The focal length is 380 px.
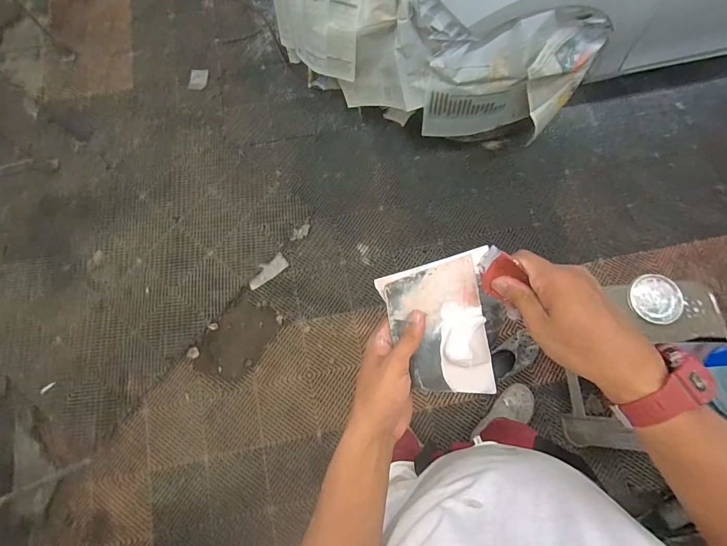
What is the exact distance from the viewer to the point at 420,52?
123.9 centimetres

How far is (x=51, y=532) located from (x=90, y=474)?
19.6 cm

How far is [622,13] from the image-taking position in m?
1.14

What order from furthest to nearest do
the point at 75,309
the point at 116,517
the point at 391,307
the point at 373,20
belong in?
the point at 75,309
the point at 116,517
the point at 373,20
the point at 391,307

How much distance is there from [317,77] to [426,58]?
17.09 inches

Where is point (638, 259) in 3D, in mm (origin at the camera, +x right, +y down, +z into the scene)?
(1088, -55, 1514)

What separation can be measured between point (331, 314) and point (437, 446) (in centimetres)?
61.2

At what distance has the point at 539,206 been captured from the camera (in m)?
1.61

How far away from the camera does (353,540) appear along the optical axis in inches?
13.53

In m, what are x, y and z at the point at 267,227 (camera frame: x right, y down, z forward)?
(-0.392, -0.185, 1.571)

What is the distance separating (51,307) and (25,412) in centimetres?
39.1

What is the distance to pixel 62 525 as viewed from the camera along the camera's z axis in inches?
50.37

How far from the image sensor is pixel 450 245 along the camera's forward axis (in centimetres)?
157.0

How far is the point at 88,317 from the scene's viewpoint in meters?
1.48

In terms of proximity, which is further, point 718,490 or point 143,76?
point 143,76

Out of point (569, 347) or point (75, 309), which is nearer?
point (569, 347)

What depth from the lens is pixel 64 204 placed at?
1622 mm

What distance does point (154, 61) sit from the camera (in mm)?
1822

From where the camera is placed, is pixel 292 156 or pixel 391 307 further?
pixel 292 156

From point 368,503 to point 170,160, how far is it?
167.6 centimetres

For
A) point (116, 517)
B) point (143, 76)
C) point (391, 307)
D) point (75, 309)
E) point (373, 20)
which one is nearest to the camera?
point (391, 307)

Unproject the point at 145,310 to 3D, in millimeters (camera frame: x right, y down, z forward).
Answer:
(-838, 145, 1470)

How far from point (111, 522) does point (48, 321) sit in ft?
2.53
